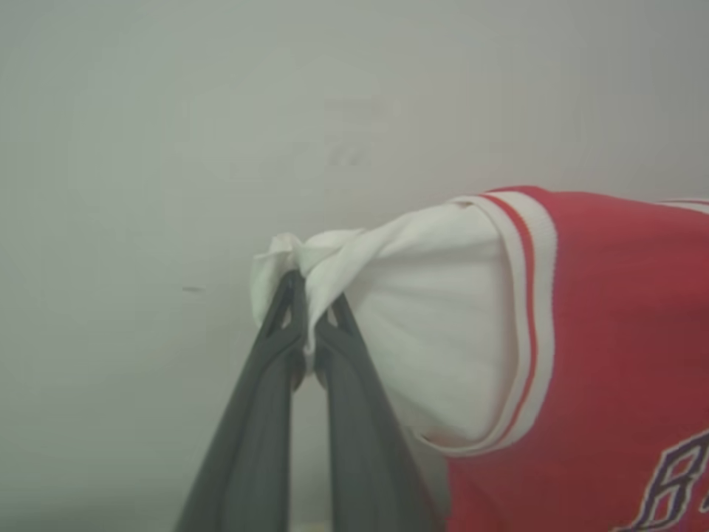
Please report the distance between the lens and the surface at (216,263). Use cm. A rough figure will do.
It's 25 cm away.
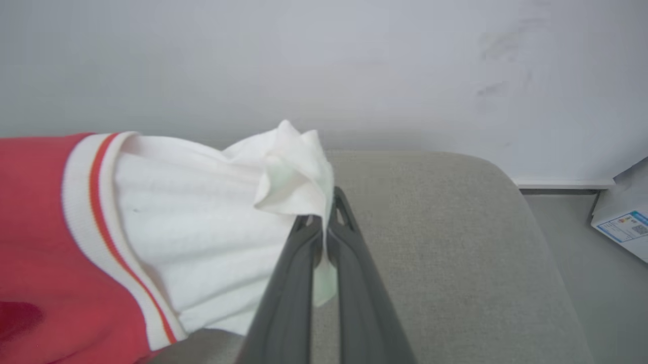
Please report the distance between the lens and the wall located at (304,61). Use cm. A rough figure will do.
It's 39 cm away.
